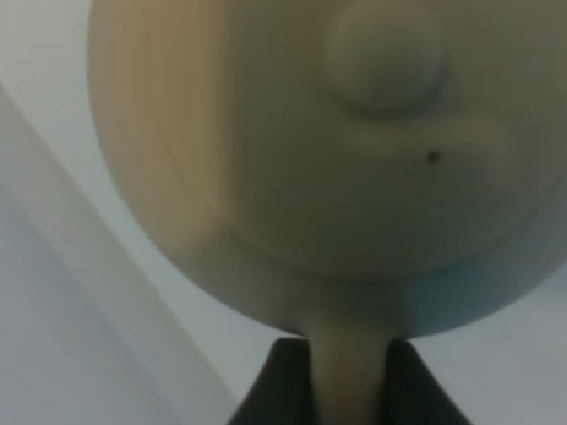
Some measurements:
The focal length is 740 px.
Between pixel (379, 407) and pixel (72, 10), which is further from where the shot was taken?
pixel (72, 10)
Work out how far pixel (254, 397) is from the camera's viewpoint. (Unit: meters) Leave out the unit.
0.102
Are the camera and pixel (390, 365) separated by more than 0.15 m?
no
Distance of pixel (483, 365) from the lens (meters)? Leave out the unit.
0.251
